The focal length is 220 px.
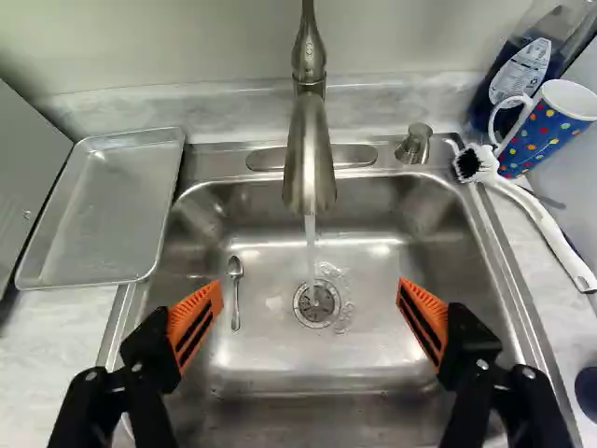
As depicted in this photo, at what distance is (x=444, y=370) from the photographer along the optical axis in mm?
118

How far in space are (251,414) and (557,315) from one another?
1.665 feet

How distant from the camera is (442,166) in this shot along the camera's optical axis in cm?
43.5

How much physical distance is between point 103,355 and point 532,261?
2.172ft

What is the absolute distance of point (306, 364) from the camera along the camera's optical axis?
19.28 inches

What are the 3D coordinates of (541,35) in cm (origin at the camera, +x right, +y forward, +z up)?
(34.4, 30.5, 28.8)

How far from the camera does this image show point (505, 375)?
4.03 inches

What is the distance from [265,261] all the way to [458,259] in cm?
42.4

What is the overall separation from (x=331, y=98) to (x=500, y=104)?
0.906 feet

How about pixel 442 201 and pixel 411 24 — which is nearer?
pixel 411 24

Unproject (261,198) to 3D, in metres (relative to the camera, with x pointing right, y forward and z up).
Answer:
(-0.097, 0.478, 0.074)

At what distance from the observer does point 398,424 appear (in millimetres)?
339

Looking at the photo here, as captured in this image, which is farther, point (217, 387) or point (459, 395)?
point (217, 387)

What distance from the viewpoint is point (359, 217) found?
1.756 feet

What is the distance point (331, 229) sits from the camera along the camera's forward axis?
57.0 cm

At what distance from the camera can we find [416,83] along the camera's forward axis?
40.8 centimetres

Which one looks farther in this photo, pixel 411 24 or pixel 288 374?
pixel 288 374

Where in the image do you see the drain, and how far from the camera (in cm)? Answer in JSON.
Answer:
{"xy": [317, 303], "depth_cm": 54.6}
